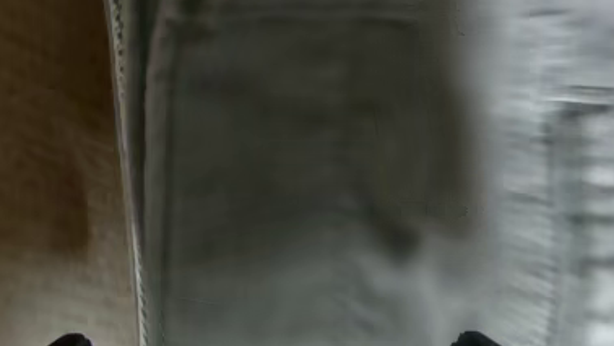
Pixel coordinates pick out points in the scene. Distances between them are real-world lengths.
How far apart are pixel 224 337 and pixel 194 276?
14 mm

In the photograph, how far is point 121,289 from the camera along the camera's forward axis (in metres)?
0.118

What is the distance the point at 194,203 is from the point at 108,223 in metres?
0.027

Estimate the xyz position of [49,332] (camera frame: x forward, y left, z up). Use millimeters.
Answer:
(113, 57, -35)

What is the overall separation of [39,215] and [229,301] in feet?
0.142

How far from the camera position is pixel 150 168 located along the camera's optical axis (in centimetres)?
9.5

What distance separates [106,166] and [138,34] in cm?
3.0

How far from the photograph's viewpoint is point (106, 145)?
4.27 inches

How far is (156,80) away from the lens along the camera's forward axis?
0.313ft

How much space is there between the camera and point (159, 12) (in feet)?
0.313

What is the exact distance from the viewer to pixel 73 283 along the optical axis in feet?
0.369

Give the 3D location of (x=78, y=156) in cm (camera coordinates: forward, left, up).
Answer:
(10.6, 4.7, 0.3)

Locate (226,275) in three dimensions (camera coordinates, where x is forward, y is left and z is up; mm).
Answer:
(103, 16, -20)

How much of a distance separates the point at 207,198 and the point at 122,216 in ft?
0.085

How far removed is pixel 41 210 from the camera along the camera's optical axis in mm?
106

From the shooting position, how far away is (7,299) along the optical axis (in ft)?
0.350

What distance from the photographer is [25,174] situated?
4.03 inches
